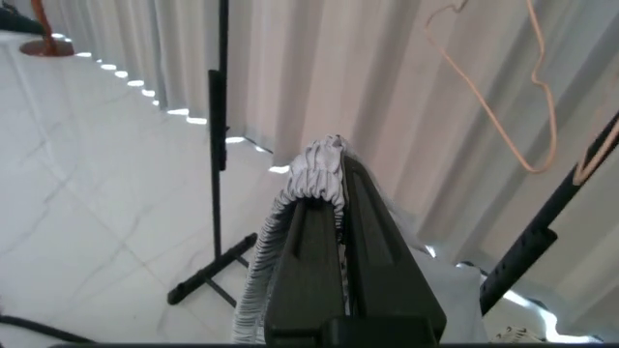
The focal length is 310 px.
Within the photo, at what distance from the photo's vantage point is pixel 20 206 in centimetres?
130.7

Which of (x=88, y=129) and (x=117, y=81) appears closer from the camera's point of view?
(x=88, y=129)

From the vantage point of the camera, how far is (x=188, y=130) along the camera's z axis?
1933 mm

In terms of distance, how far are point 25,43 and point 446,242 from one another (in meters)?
3.446

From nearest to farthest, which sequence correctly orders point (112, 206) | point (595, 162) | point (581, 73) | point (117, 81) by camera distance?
1. point (595, 162)
2. point (581, 73)
3. point (112, 206)
4. point (117, 81)

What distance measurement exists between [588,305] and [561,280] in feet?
0.343

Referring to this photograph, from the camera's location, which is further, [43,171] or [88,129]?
[88,129]

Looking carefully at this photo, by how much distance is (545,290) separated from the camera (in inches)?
47.81

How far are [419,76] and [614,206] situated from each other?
75.4cm

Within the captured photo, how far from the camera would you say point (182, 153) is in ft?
5.766

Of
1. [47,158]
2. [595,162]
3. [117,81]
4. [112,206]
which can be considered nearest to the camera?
[595,162]

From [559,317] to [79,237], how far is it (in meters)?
1.894

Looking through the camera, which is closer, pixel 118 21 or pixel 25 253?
pixel 25 253

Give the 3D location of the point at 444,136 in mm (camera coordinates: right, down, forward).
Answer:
(539, -147, 1219)

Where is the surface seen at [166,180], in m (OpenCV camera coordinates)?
(-0.701, 0.030, 1.568)

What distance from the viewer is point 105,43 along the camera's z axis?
90.65 inches

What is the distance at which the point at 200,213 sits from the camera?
55.72 inches

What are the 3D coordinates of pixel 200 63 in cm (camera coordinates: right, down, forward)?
(-62.1, -65.2, 183.3)

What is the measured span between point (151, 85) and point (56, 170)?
919mm

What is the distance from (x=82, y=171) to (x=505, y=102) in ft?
6.087

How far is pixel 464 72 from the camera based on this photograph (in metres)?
1.070

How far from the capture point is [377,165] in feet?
4.764

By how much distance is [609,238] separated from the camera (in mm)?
1023
